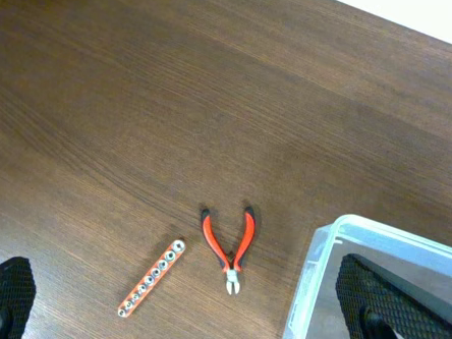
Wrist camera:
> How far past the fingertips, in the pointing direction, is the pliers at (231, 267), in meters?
roughly 0.248 m
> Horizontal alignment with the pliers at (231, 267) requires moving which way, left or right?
right
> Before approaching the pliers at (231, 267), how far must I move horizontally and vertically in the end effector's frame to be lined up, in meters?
right: 0.056 m and down: 0.242 m
